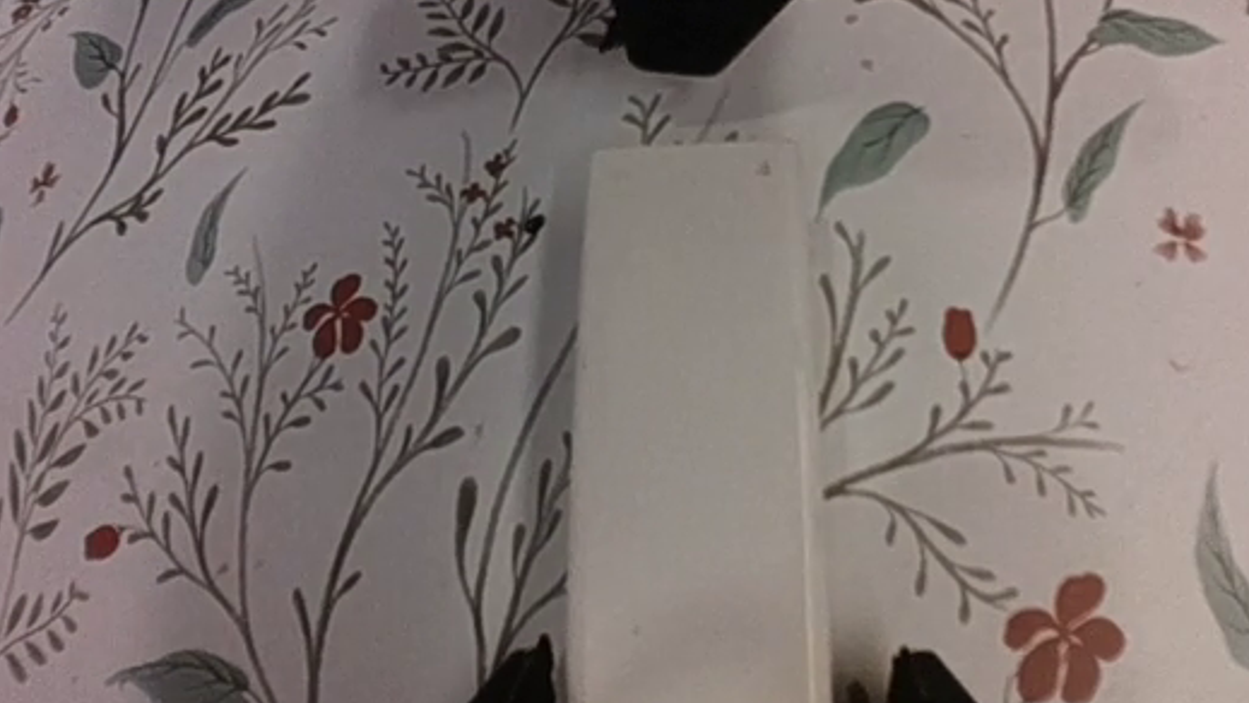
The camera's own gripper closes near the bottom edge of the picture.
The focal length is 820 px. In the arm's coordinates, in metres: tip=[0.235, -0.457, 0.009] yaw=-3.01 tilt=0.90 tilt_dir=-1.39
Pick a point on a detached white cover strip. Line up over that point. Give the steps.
Detached white cover strip: at (701, 672)
Where the gripper would land: (721, 687)
Error right in the image ≈ -0.002 m
Error up in the image ≈ 0.002 m
Image right, in the arm's axes = (cos(yaw), sin(yaw)) = (cos(-3.01), sin(-3.01)) = (-0.991, -0.131)
Image up, in the arm's axes = (-sin(yaw), cos(yaw)) = (0.131, -0.991)
Move = error right · image right + error up · image up = -0.002 · (-0.991, -0.131) + 0.002 · (0.131, -0.991) = (0.002, -0.002) m
New position = tip + move = (0.235, -0.457) + (0.002, -0.002) = (0.237, -0.459) m
Length of the move = √(0.002² + (-0.002)²) = 0.003 m
Lined up to begin with (within 0.02 m)? 0.003 < 0.02, so yes
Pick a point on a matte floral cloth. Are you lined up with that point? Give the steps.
Matte floral cloth: at (1139, 111)
Where the gripper would land: (721, 687)
Error right in the image ≈ 0.076 m
Error up in the image ≈ 0.091 m
Image right, in the arm's axes = (cos(yaw), sin(yaw)) = (cos(-3.01), sin(-3.01)) = (-0.991, -0.131)
Image up, in the arm's axes = (-sin(yaw), cos(yaw)) = (0.131, -0.991)
Move = error right · image right + error up · image up = 0.076 · (-0.991, -0.131) + 0.091 · (0.131, -0.991) = (-0.063, -0.100) m
New position = tip + move = (0.235, -0.457) + (-0.063, -0.100) = (0.172, -0.557) m
Length of the move = √((-0.063)² + (-0.100)²) = 0.118 m
Lined up (within 0.02 m)? 0.118 ≥ 0.02, so no
